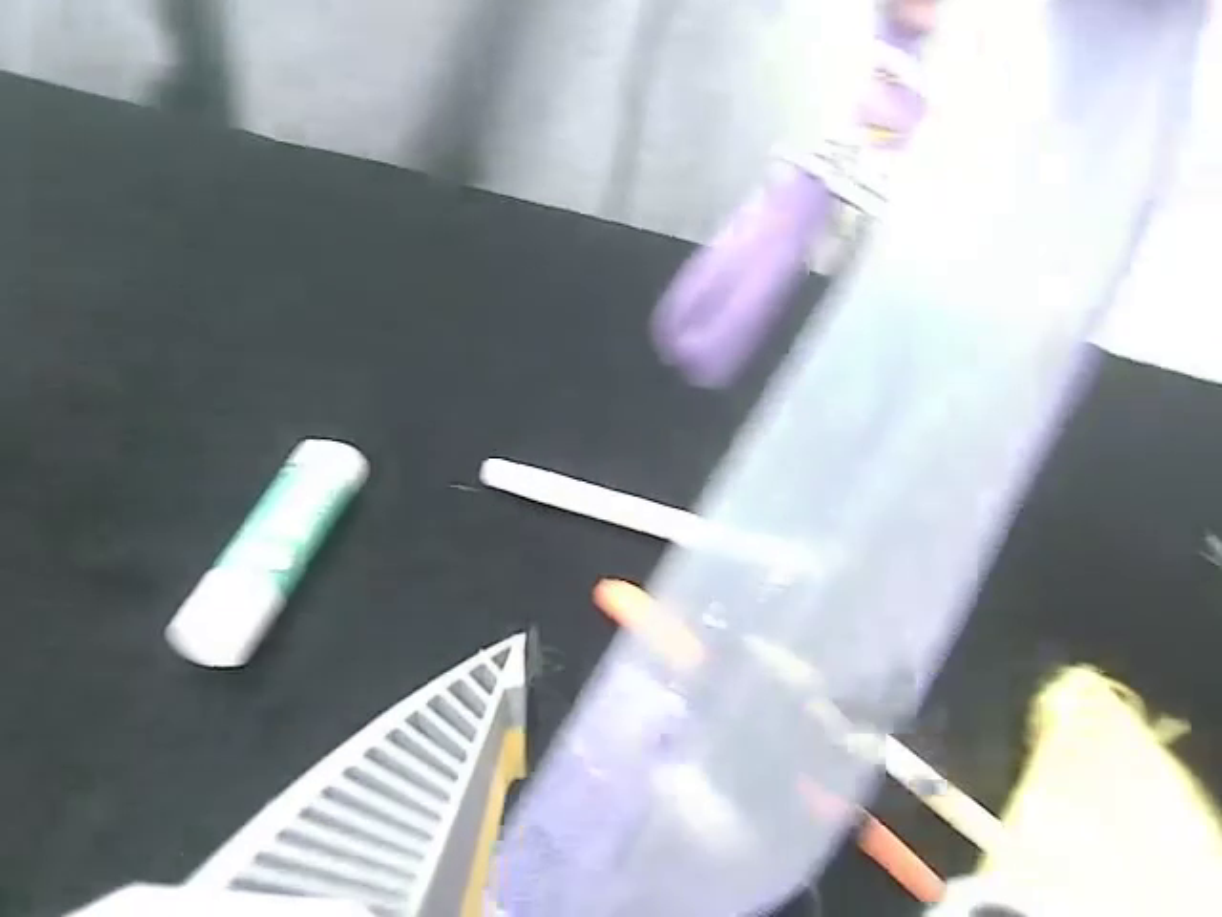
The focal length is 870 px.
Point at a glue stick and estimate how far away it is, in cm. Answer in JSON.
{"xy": [218, 629], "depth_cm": 25.9}
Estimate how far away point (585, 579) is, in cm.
32.0
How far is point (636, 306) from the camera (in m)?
0.434
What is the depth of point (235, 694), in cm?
25.9
